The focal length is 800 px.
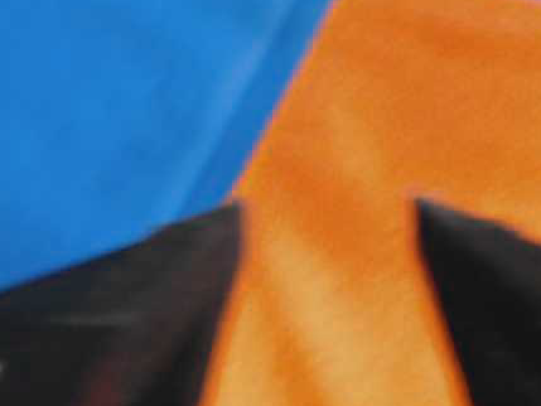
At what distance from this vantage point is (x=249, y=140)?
35.8 cm

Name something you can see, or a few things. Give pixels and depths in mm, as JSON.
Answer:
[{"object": "towel", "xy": [477, 102], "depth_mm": 371}]

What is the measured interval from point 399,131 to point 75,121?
0.477 feet

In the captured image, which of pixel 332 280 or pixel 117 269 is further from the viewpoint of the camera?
pixel 332 280

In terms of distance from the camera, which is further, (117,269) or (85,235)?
(85,235)

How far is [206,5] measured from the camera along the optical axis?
40.4 cm

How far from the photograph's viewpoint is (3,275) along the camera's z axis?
0.319 m

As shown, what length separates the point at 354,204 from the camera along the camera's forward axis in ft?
1.116

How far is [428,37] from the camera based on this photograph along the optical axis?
0.394 metres

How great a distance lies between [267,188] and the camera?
1.128 ft

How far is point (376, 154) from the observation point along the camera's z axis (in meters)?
0.355

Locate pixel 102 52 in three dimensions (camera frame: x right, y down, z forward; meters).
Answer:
(-0.080, -0.072, 0.382)

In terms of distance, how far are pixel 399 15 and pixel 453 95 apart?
56 millimetres

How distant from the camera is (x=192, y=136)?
1.173 ft

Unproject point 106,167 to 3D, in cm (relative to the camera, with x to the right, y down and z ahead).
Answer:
(-7.0, -1.5, 34.7)

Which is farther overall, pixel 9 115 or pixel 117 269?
pixel 9 115

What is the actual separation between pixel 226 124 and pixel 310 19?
0.079m

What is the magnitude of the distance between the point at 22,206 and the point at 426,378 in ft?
0.582
